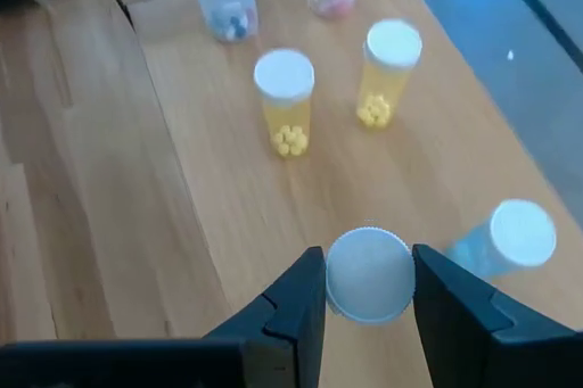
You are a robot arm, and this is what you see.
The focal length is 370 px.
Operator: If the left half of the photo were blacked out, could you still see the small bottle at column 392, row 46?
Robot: yes
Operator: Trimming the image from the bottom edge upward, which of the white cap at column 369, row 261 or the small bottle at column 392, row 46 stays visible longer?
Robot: the small bottle
